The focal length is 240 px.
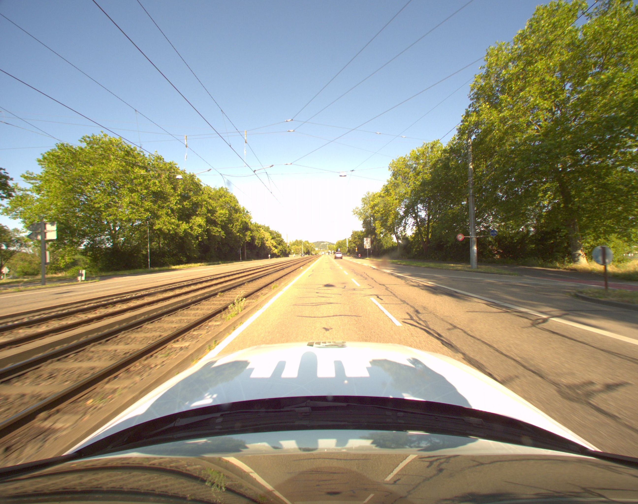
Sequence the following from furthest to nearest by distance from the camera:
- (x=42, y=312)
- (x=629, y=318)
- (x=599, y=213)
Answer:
(x=599, y=213) → (x=42, y=312) → (x=629, y=318)

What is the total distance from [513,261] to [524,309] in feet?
73.1

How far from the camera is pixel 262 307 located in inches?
265

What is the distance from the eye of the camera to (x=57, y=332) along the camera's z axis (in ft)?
17.5

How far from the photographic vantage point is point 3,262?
236 feet

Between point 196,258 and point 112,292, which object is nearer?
point 112,292

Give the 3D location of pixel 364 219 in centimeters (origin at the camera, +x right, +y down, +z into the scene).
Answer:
(1048, -785, 6025)

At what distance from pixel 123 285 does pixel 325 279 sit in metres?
12.6

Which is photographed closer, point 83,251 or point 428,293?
point 428,293

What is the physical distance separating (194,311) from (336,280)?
7.60 metres

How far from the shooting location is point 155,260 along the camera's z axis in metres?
39.2

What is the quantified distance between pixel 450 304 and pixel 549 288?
5.70m

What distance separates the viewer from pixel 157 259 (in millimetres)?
39710

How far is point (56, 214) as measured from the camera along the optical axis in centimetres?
2603

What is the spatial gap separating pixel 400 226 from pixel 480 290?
95.8 feet

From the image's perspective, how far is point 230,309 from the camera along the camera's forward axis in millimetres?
7065

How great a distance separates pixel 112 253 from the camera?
32310 mm

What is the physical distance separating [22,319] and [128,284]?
10368 millimetres

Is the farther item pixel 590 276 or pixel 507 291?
pixel 590 276

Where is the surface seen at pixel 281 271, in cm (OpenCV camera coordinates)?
(-407, 195, 2294)

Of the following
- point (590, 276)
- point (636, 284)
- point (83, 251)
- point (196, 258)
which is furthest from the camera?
point (196, 258)

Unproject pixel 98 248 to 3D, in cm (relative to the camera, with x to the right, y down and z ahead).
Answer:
(-2952, -27, 3136)

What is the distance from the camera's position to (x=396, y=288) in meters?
10.2
